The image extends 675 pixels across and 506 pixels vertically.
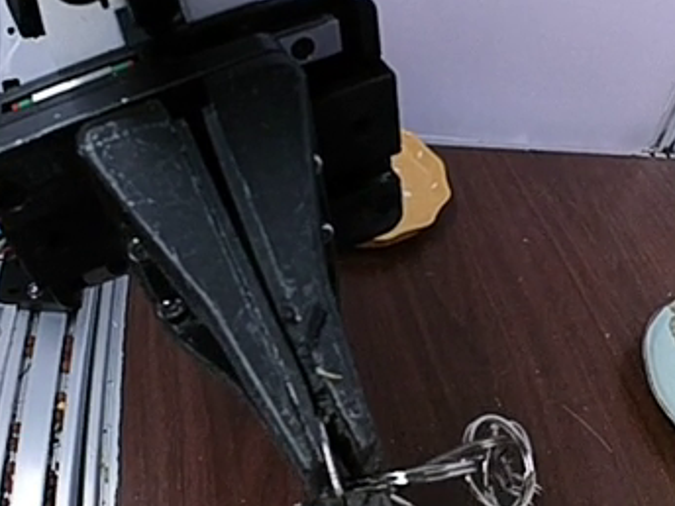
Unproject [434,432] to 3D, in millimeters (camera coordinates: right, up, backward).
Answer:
(70, -132, -472)

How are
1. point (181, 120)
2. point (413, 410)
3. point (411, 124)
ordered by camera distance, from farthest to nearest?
point (411, 124), point (413, 410), point (181, 120)

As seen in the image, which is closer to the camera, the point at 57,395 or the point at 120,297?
the point at 57,395

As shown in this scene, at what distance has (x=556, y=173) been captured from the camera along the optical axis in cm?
73.0

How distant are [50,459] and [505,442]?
318mm

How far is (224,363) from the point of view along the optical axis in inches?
5.53

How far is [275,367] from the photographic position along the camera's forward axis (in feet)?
0.35

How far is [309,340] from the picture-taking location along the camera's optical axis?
0.352ft

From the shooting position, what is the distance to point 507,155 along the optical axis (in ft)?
2.43

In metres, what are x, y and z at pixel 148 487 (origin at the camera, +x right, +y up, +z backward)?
(-0.121, -0.154, -0.404)

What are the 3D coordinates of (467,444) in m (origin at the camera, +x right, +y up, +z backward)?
(0.092, -0.137, -0.457)

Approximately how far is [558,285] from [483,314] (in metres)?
0.09

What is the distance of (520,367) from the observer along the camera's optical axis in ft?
1.73

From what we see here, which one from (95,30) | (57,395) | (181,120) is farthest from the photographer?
(57,395)

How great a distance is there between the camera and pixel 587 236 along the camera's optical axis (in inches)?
26.03

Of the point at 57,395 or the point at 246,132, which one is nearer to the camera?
the point at 246,132

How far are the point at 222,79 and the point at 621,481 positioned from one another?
46.0cm

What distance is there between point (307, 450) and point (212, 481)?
1.133 ft

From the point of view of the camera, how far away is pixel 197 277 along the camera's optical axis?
0.11 metres

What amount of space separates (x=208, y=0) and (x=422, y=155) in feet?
1.68

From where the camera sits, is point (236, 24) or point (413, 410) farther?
point (413, 410)

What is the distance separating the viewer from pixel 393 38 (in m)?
0.71

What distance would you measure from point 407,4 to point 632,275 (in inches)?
14.66
